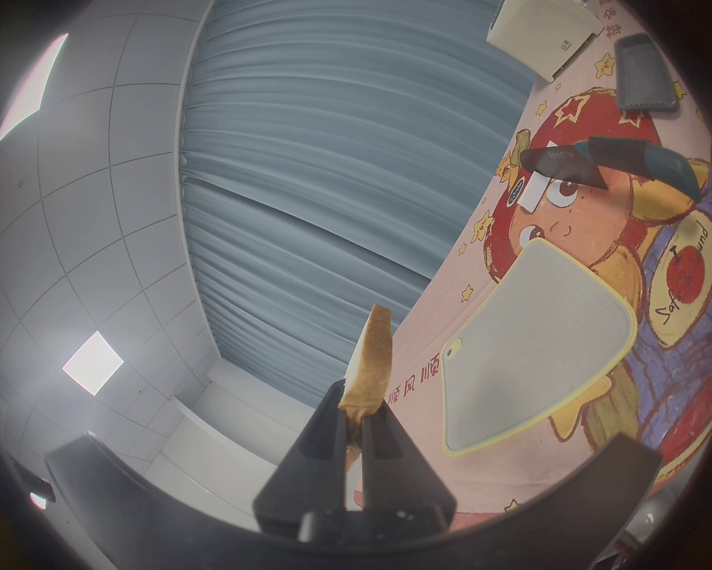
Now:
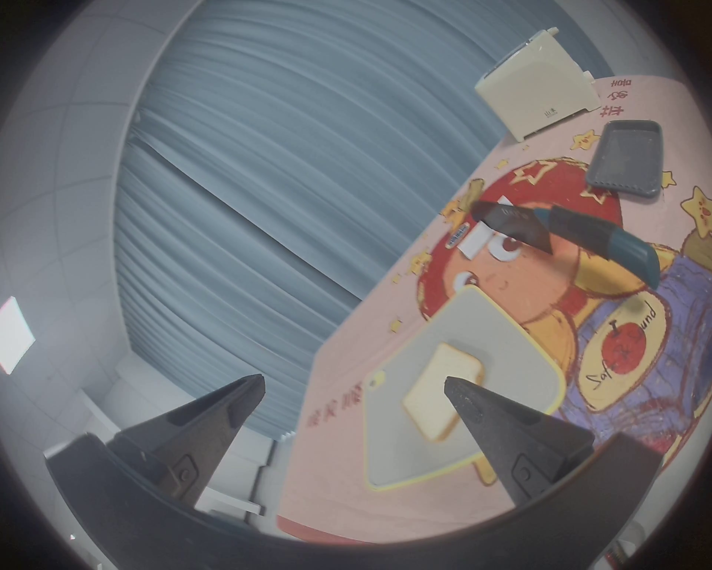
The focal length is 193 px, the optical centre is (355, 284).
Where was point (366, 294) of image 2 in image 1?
[435, 271]
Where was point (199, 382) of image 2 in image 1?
[286, 377]
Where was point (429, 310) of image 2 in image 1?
[499, 272]
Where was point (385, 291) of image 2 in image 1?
[453, 263]
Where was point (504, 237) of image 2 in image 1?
[560, 182]
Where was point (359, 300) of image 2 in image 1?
[429, 279]
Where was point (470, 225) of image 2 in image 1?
[525, 178]
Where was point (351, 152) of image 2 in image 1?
[392, 135]
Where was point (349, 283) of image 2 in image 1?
[418, 265]
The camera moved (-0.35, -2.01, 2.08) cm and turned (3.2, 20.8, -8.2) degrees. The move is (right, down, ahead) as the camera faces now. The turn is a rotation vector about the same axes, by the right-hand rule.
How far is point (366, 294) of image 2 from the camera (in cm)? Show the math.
Same point in image 1: (435, 271)
Lens distortion: small
Corrected for the turn = (435, 271) rotated by (-3.2, -20.8, 8.2) degrees = (361, 288)
Parallax in y = 288 − 294 = -6 px, too small to triangulate
Depth ≈ 111.9 cm
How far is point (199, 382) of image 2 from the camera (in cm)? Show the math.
Same point in image 1: (286, 377)
Lens distortion: too large to triangulate
Depth ≈ 186.7 cm
